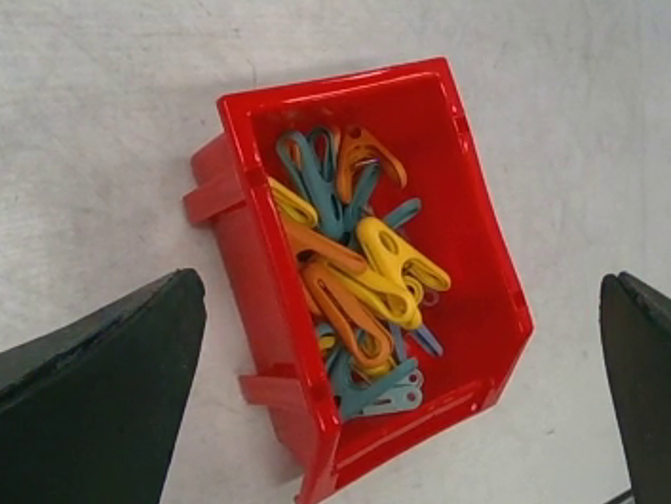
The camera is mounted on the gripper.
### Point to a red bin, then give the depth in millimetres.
column 367, row 259, 368 mm

